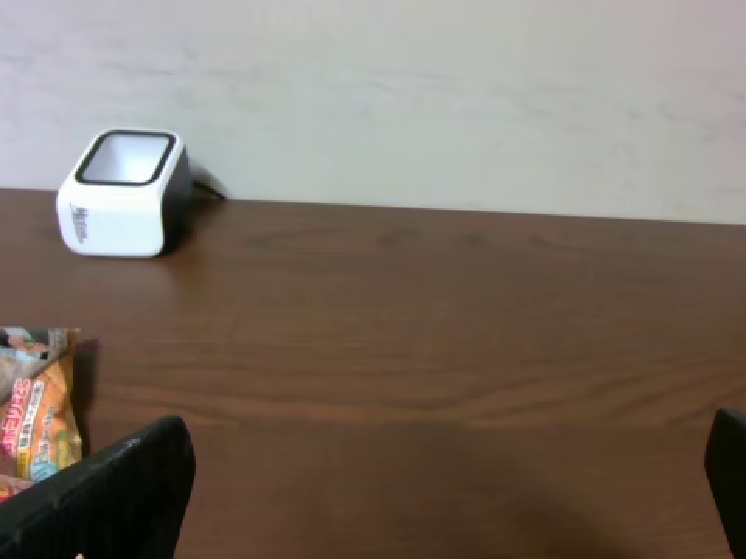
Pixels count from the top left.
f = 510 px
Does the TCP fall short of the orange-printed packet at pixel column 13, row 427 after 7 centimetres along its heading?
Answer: Yes
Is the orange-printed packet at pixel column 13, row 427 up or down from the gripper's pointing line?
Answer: down
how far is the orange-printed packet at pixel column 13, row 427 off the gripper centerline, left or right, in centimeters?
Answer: left: 22.0
